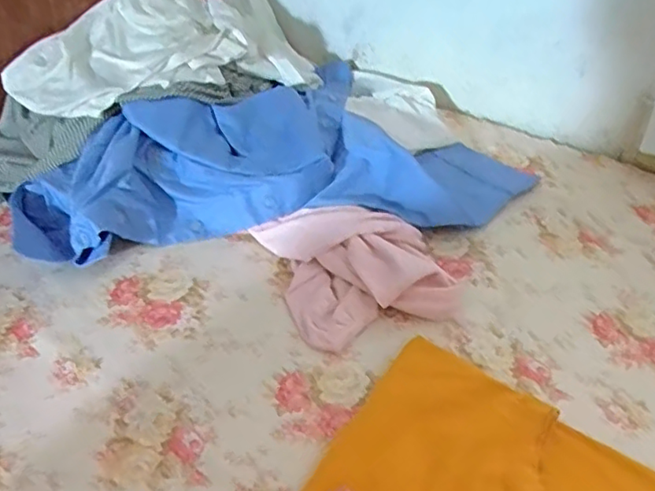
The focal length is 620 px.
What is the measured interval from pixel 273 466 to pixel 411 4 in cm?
66.6

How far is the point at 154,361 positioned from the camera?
489 millimetres

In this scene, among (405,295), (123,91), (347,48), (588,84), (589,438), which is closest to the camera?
(589,438)

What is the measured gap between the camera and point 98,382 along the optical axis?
47.0 centimetres

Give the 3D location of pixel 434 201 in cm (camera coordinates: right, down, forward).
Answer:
(11.2, -4.6, 64.8)

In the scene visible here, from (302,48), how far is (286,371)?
0.625m

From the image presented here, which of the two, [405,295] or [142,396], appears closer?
[142,396]

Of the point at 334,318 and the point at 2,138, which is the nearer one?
the point at 334,318

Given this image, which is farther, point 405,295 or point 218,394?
point 405,295

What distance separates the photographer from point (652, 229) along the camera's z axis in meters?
0.660

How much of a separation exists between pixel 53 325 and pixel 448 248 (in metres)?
0.371

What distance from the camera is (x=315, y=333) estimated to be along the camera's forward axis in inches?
20.47

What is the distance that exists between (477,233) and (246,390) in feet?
0.979

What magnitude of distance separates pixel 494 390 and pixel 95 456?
0.287m

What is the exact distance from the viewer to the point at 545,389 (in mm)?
479

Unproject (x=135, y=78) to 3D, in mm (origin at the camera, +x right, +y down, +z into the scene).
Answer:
(-210, -183, 667)

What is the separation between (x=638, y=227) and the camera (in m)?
0.660

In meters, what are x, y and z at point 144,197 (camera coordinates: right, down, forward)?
(-0.180, -0.047, 0.599)

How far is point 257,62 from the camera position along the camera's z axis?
779mm

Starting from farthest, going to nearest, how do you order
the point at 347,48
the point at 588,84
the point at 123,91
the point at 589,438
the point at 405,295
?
the point at 347,48
the point at 588,84
the point at 123,91
the point at 405,295
the point at 589,438

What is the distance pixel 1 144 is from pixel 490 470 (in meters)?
0.597

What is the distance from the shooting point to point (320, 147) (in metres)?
0.638

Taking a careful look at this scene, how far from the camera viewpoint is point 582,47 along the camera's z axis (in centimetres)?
75.4
